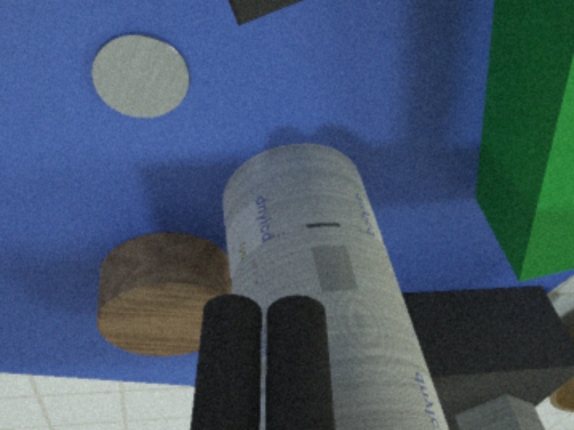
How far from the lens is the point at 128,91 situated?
13.3 centimetres

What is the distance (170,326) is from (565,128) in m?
0.131

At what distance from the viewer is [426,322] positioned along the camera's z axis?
222mm

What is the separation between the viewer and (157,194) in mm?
164

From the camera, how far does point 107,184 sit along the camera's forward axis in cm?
15.8

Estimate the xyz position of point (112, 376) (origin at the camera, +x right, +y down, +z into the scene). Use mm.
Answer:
(-84, 77, 249)

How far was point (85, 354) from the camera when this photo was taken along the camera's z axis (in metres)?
0.230

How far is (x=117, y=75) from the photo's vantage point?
0.425ft

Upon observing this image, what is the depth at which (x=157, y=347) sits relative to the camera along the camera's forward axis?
0.624 ft

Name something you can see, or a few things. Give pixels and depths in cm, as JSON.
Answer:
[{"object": "coin", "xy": [139, 74], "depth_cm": 13.0}, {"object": "cylinder", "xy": [159, 293], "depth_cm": 16.5}, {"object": "box", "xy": [491, 347], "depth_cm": 21.8}, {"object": "bottle", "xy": [374, 350], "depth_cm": 11.5}]

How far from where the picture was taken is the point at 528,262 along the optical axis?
0.160m

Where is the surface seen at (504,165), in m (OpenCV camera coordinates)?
(0.061, -0.014, 0.155)
